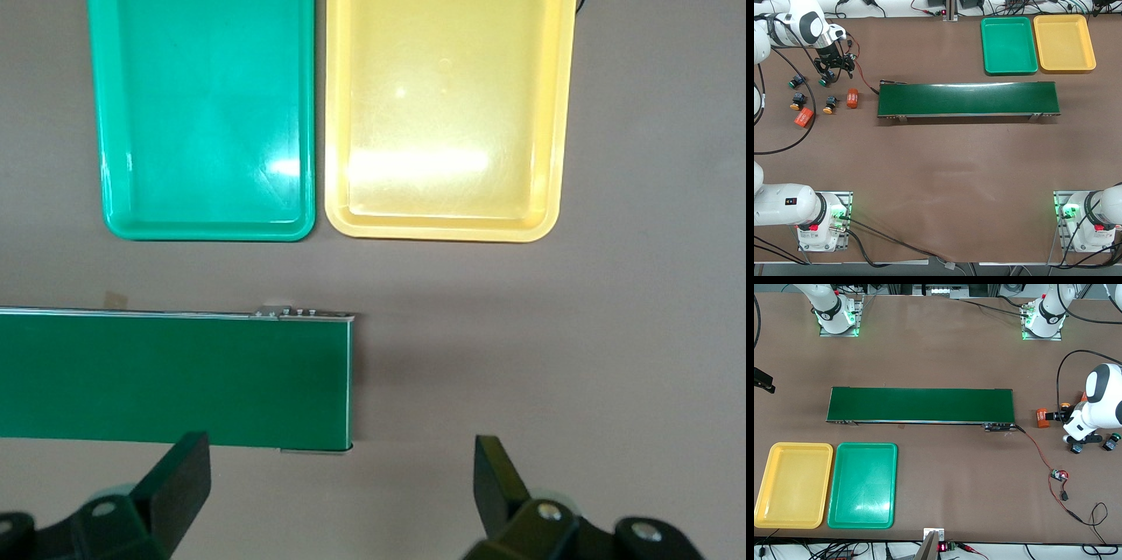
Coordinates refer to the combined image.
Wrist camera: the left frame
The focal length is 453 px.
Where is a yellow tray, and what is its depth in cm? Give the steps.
Location: (447, 118)
Opposite edges: (326, 118), (565, 122)
Size in pixels = sqrt((565 - 326)^2 + (122 - 118)^2) = 239 px
Physical size: about 26.6 cm
Distance from the camera = focal length * physical size / size in pixels = 453 * 26.6 / 239 = 50.4 cm
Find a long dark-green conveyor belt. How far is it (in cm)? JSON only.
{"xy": [177, 374], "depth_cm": 50.4}
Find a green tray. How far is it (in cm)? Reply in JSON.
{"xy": [206, 118], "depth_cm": 53.2}
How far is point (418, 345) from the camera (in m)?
0.560
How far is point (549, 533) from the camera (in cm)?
9.7
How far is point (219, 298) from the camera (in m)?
0.563
